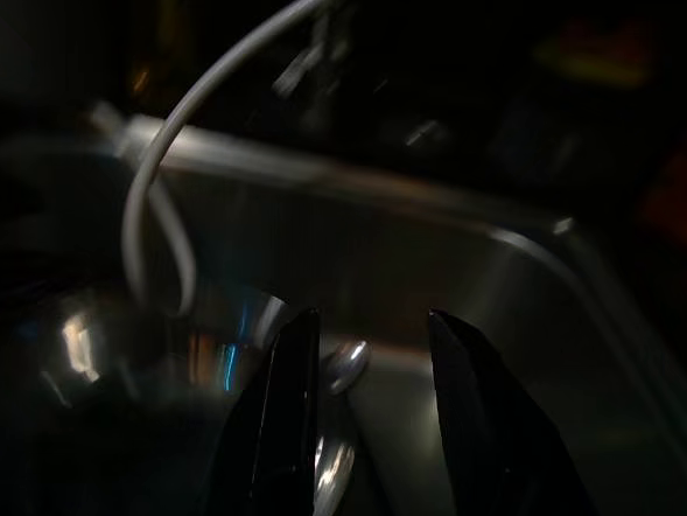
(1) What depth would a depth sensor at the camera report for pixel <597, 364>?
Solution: 13.8 inches
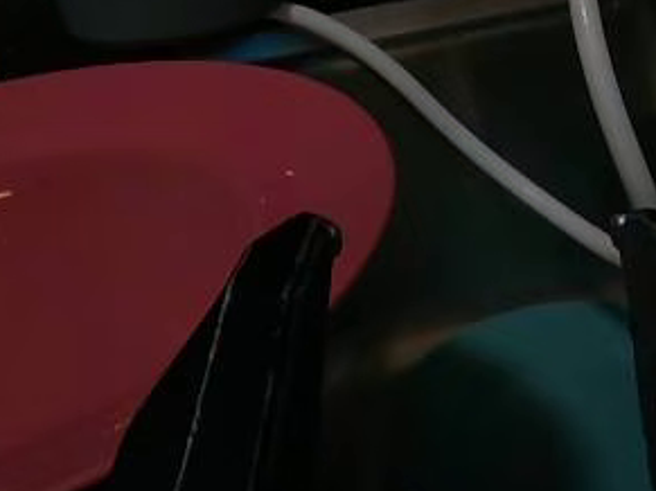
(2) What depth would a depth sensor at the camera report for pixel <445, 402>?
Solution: 19.4 inches
